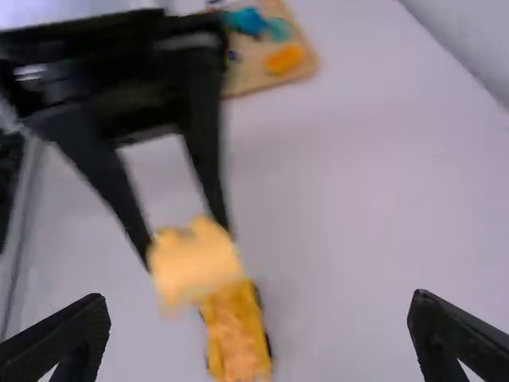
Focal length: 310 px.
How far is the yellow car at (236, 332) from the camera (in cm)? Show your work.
Actual span ≈ 5.2 cm
Opposite edges: (208, 336), (263, 329)
Span in pixels = √((263 - 208)² + (336 - 329)²) = 55 px
Distance from the camera = focal length × actual span / span in pixels = 310 × 5.2 / 55 = 29.3 cm
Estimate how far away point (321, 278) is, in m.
0.337
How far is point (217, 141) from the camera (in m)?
0.147
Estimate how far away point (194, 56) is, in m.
0.134
